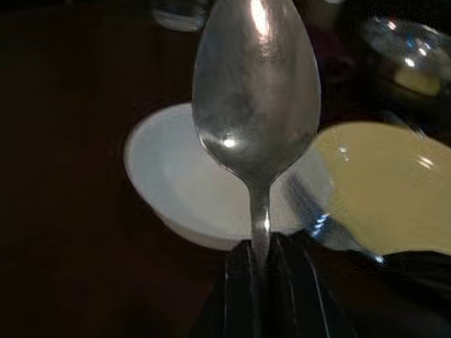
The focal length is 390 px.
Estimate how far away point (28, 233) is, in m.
0.275
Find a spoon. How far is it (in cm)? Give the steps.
Location: (256, 87)
Edge pixels: (194, 123), (316, 128)
Apparent size = √((316 - 194)² + (128 - 123)²) = 122 px
Actual size ≈ 3.9 cm
Distance from the camera = focal length × actual size / apparent size = 390 × 3.9 / 122 = 12.5 cm
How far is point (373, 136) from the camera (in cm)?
41.5
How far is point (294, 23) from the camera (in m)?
0.119
